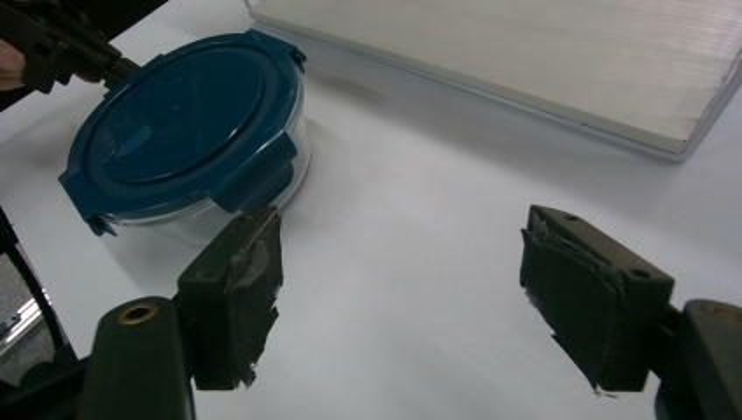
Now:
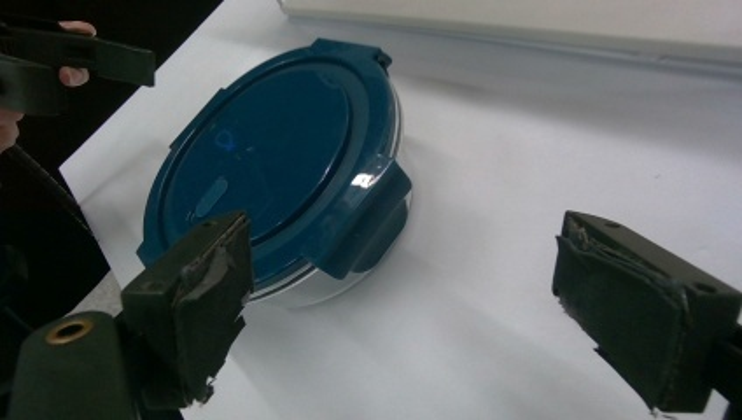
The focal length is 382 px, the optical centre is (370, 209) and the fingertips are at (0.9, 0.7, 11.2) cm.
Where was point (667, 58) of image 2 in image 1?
[586, 126]
